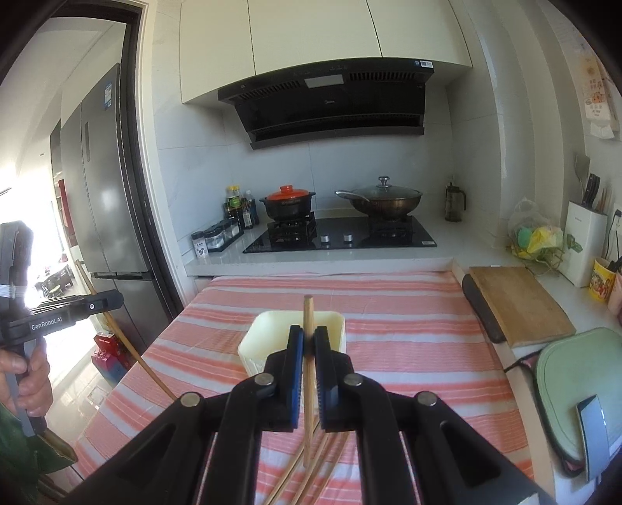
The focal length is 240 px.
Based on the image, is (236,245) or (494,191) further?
(236,245)

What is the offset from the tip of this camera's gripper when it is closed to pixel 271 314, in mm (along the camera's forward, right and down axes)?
(315, -69, 50)

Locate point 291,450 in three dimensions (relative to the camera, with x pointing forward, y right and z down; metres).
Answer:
(0.295, -0.024, 0.285)

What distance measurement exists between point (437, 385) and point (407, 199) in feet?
2.25

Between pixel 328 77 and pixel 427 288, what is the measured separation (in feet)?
2.88

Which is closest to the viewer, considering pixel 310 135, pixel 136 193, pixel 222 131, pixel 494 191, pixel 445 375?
pixel 445 375

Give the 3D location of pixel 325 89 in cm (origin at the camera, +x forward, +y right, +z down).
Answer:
(83.4, 8.1, -78.7)

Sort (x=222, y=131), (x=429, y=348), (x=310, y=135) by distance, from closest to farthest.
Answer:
(x=429, y=348), (x=310, y=135), (x=222, y=131)

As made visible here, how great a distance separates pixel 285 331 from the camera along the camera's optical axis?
17.23 inches

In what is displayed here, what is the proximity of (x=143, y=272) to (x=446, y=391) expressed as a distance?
3.981ft

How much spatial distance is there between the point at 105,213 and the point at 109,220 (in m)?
0.05

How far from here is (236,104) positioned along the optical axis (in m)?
0.89

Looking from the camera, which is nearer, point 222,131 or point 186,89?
point 186,89

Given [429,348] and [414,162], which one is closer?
[429,348]

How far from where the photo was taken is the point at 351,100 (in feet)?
2.83

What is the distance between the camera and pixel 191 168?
0.94 meters

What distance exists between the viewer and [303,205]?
39.80 inches

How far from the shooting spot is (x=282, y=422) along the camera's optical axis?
65mm

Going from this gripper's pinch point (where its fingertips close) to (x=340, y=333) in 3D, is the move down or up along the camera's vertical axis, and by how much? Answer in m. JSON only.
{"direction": "down", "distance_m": 0.067}

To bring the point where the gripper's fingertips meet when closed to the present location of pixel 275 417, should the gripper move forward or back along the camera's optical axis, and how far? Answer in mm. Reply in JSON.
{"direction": "back", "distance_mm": 63}

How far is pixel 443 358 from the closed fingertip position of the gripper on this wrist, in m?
0.42

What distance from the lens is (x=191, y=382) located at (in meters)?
0.44

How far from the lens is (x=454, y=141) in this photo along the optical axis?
0.93 m

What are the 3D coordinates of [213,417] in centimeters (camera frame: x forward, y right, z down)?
(6.6, -3.2, 5.1)

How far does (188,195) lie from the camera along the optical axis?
94.5 centimetres

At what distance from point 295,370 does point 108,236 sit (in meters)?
1.33

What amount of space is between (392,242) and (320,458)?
751mm
